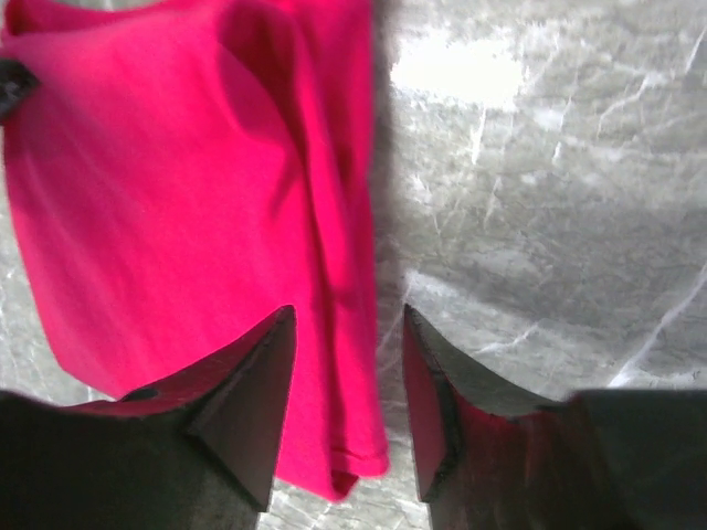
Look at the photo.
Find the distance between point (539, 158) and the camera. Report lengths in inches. About 5.3 inches.
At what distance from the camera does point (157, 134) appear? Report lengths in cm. 16.9 centimeters from the camera.
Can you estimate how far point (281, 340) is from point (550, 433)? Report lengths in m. 0.098 meters or so.
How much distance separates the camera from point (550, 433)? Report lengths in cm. About 4.1 centimeters.
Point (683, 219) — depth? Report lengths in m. The camera is 0.122 meters from point (683, 219).
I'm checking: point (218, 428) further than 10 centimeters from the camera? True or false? false
